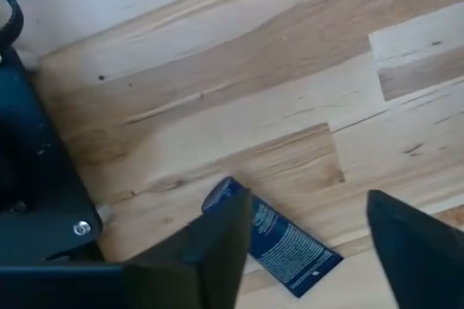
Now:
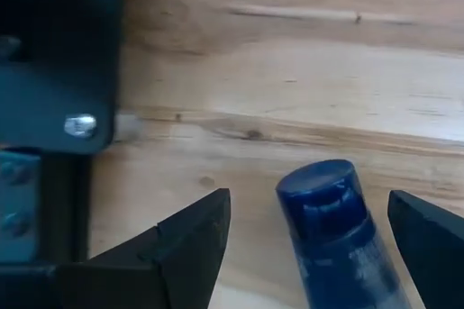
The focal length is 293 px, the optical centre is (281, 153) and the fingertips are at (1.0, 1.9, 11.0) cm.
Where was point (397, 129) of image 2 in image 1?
[253, 143]
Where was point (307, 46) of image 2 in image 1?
[183, 122]
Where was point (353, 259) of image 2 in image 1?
[256, 224]
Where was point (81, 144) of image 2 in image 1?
[87, 237]
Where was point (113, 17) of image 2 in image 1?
[64, 156]
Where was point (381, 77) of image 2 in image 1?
[231, 120]
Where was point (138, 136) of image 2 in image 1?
[114, 215]
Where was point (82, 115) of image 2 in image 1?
[79, 222]
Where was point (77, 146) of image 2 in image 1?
[85, 239]
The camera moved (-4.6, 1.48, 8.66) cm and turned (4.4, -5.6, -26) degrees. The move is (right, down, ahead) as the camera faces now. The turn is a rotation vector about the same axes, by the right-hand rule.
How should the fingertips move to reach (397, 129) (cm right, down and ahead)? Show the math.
Match in image 1: (253, 143)
Lens distortion: small
Without the rotation = (253, 143) rotated by (-4.4, 5.6, 26) degrees = (283, 160)
Disparity in x = 283 − 397 = -114 px
Pixels from centre = 283 − 281 = 2 px
Depth = (focal length × move right − pixels from centre × move ahead) ÷ disparity = (293 × (-4.6) − 2 × 8.66) ÷ (-114) = (-1347.8 − 17.32) ÷ (-114) = -1365.12 ÷ (-114) = 12.0 cm
Right of the camera = (x − centre x) × depth ÷ focal length = (397 − 281) × 12.0 ÷ 293 = 4.8 cm
Down from the camera = (y − centre y) × depth ÷ focal length = (129 − 153) × 12.0 ÷ 293 = -1.0 cm
From the fingertips = (right, down, depth) − fingertips = (4.8, -1.0, 12.0) − (1.0, 1.9, 11.0) = (3.8, -2.9, 1.0) cm
Is that point where the fingertips would close? no
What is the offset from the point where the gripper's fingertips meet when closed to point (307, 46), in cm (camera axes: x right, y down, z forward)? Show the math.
Match in image 1: (183, 122)
Lens distortion: small
Without the rotation = (183, 122) rotated by (-4.4, 5.6, 26) degrees = (231, 112)
Disparity in x = 231 − 307 = -76 px
Pixels from centre = 231 − 281 = -50 px
Depth = (focal length × move right − pixels from centre × move ahead) ÷ disparity = (293 × (-4.6) − (-50) × 8.66) ÷ (-76) = (-1347.8 − (-433)) ÷ (-76) = -914.8 ÷ (-76) = 12.0 cm
Right of the camera = (x − centre x) × depth ÷ focal length = (307 − 281) × 12.0 ÷ 293 = 1.1 cm
Down from the camera = (y − centre y) × depth ÷ focal length = (46 − 153) × 12.0 ÷ 293 = -4.4 cm
From the fingertips = (right, down, depth) − fingertips = (1.1, -4.4, 12.0) − (1.0, 1.9, 11.0) = (0.1, -6.3, 1.0) cm
Is that point where the fingertips would close? no
